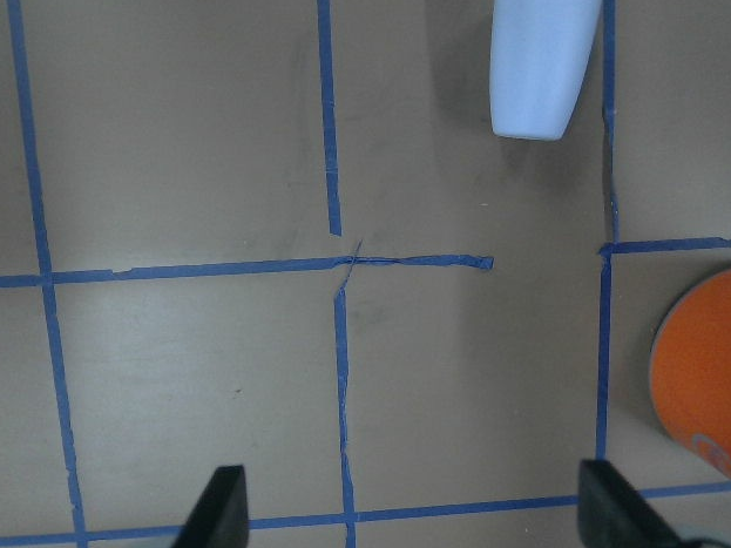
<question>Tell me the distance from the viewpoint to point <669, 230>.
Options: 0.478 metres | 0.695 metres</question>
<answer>0.478 metres</answer>
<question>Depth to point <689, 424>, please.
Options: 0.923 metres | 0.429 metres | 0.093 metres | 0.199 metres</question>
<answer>0.429 metres</answer>
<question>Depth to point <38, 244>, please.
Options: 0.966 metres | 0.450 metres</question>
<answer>0.450 metres</answer>
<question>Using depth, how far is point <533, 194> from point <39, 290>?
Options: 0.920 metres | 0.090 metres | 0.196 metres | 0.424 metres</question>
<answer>0.424 metres</answer>
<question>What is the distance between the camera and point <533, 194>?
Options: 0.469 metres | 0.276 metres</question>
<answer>0.469 metres</answer>
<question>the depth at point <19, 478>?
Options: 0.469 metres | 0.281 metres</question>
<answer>0.469 metres</answer>
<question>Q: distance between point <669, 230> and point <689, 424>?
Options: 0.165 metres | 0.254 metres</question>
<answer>0.165 metres</answer>
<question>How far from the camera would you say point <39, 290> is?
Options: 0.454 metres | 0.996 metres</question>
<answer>0.454 metres</answer>
